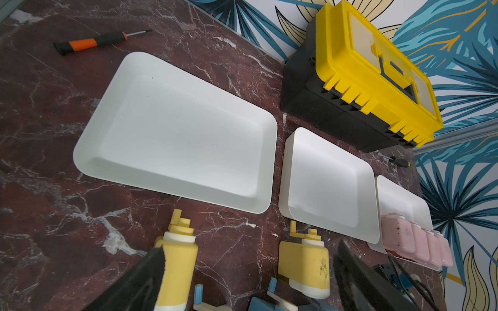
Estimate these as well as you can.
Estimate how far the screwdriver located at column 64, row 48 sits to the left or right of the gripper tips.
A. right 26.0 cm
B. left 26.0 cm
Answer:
B
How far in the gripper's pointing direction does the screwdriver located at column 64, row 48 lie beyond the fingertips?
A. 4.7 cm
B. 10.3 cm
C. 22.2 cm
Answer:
C
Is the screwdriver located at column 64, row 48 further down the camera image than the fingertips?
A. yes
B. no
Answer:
B
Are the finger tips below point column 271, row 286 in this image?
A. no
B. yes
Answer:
A
